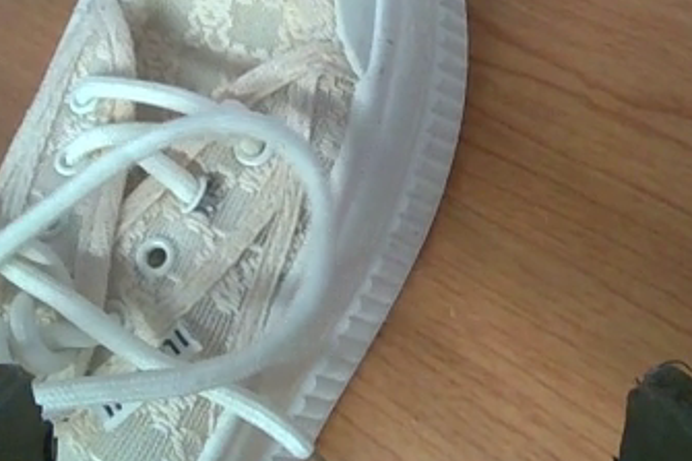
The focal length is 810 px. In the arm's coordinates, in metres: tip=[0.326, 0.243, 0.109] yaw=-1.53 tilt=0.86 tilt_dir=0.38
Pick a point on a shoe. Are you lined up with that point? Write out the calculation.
Shoe: pixel (193, 238)
Spot straight below the gripper: (491, 413)
Offset right in the image ≈ -0.051 m
Offset up in the image ≈ 0.033 m
Image right, in the arm's axes = (cos(yaw), sin(yaw)) = (cos(-1.53), sin(-1.53)) = (0.041, -0.999)
Image up, in the arm's axes = (-sin(yaw), cos(yaw)) = (0.999, 0.041)
Move = offset right · image right + offset up · image up = -0.051 · (0.041, -0.999) + 0.033 · (0.999, 0.041) = (0.031, 0.052) m
New position = tip + move = (0.326, 0.243) + (0.031, 0.052) = (0.357, 0.295) m
Distance to move = √(0.031² + 0.052²) = 0.061 m
Lined up (within 0.02 m)? 0.061 ≥ 0.02, so no
